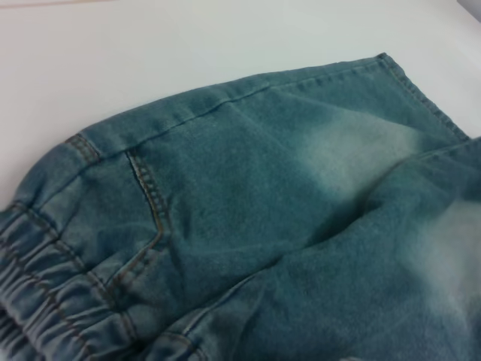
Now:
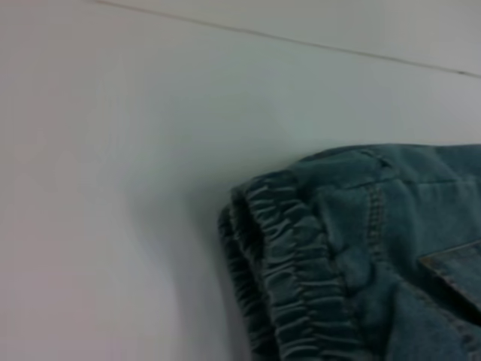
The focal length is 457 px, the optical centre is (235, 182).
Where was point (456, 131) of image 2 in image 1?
[246, 59]
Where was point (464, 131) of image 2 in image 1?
[255, 56]
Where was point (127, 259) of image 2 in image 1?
out of view
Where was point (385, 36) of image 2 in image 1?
out of view
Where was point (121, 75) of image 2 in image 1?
out of view
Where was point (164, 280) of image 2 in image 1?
out of view
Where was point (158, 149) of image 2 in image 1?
out of view
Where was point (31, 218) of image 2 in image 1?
out of view
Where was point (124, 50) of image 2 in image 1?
out of view
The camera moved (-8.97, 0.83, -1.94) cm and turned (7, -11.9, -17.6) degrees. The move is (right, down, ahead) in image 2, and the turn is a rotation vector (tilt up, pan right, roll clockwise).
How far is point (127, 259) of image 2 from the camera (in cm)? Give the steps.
Match in image 1: out of view, so can't triangulate
Depth by eye ≈ 23.9 cm
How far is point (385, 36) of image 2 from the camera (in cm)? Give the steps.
Match in image 1: out of view, so can't triangulate
Depth by eye ≈ 50.5 cm
